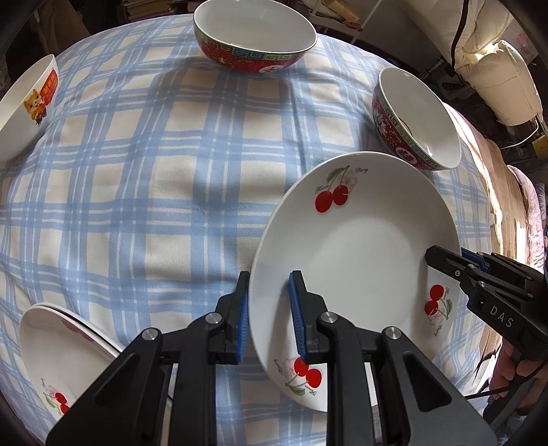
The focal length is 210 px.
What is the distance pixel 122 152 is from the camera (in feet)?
0.39

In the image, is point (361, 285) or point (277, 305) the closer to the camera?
point (277, 305)

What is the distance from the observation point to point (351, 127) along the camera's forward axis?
156 mm

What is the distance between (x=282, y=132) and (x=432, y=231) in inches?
6.02

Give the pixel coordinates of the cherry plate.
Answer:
(356, 254)

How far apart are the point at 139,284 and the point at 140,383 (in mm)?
81

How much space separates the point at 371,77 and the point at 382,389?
289 mm

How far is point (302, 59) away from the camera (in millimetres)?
172

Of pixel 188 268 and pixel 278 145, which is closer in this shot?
pixel 188 268

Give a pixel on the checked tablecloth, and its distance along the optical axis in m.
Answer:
(144,178), 0.117 m

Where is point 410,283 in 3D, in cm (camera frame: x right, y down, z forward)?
(12.1, 5.2, 14.9)

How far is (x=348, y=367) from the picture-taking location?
1.97 inches

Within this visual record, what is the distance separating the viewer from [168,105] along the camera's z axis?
0.13 metres

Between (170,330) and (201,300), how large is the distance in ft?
0.10

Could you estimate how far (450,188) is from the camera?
0.605 feet

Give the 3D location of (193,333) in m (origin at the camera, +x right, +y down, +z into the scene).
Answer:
(-0.028, 0.040, 0.065)

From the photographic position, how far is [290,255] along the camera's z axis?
122mm

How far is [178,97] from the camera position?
0.437 feet

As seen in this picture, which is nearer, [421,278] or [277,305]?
[277,305]
